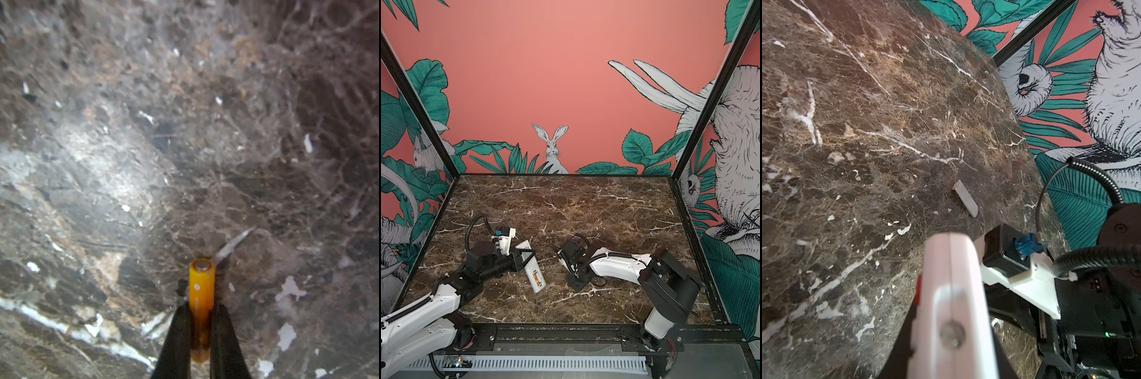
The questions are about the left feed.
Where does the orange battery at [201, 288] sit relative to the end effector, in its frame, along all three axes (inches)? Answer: right: 0.1 inches; up: 0.7 inches; back: 0.0 inches
